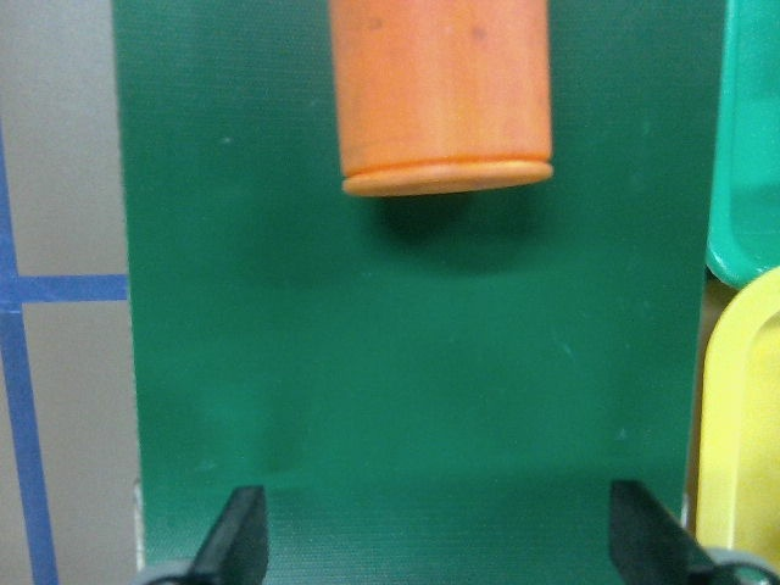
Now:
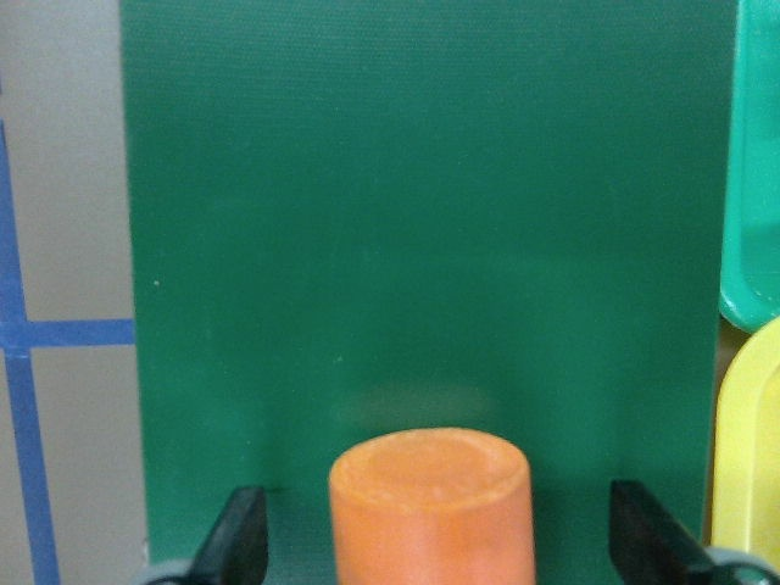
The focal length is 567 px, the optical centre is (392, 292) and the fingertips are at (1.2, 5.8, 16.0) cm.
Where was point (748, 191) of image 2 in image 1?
[739, 151]
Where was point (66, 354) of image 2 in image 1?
[58, 309]
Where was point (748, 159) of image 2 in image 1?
[739, 118]
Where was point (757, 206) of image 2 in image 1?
[748, 166]
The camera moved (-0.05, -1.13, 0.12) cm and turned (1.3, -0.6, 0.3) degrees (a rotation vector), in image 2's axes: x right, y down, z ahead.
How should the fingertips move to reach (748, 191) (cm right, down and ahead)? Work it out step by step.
Match in image 1: (739, 151)
Lens distortion: small
With the camera's turn undone = (739, 151) rotated by (-1.3, 0.6, -0.3) degrees = (745, 162)
Shift in y = 162 - 191 = -29 px
Pixels from centre = 162 - 292 = -130 px
Depth = (focal length * move down - pixels from centre * move ahead) / shift = (567 * (-1.13) - (-130) * 0.12) / (-29) = (-640.71 - (-15.6)) / (-29) = -625.11 / (-29) = 21.6 cm
Right of the camera = (x - centre x) * depth / focal length = (748 - 392) * 21.6 / 567 = 13.6 cm
Down from the camera = (y - centre y) * depth / focal length = (191 - 292) * 21.6 / 567 = -3.8 cm
Offset = (right, down, depth) - fingertips = (13.6, -3.8, 21.6) - (1.2, 5.8, 16.0) = (12.4, -9.6, 5.6) cm
Is that point where the fingertips would close? no
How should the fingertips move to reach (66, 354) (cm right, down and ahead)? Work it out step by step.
Match in image 1: (58, 309)
Lens distortion: small
With the camera's turn undone = (58, 309) rotated by (-1.3, 0.6, -0.3) degrees = (66, 323)
Shift in y = 323 - 354 = -31 px
Pixels from centre = 323 - 292 = 31 px
Depth = (focal length * move down - pixels from centre * move ahead) / shift = (567 * (-1.13) - 31 * 0.12) / (-31) = (-640.71 - 3.72) / (-31) = -644.43 / (-31) = 20.8 cm
Right of the camera = (x - centre x) * depth / focal length = (66 - 392) * 20.8 / 567 = -12.0 cm
Down from the camera = (y - centre y) * depth / focal length = (354 - 292) * 20.8 / 567 = 2.3 cm
Offset = (right, down, depth) - fingertips = (-12.0, 2.3, 20.8) - (1.2, 5.8, 16.0) = (-13.2, -3.5, 4.8) cm
Is that point where the fingertips would close? no
